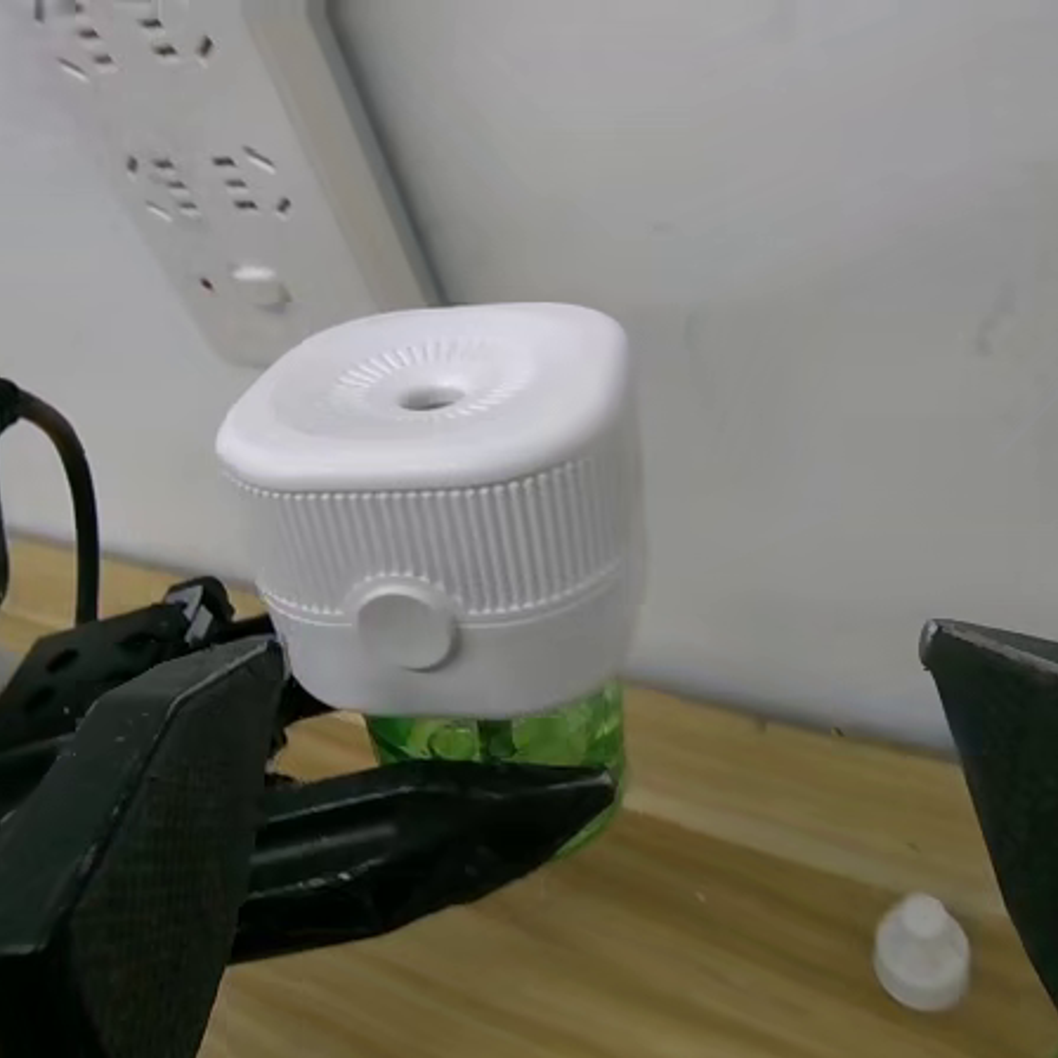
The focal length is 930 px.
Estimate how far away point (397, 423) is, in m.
0.112
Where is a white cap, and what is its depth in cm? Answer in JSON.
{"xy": [922, 950], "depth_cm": 27.0}
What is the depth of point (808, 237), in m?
0.232
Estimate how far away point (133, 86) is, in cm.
26.2
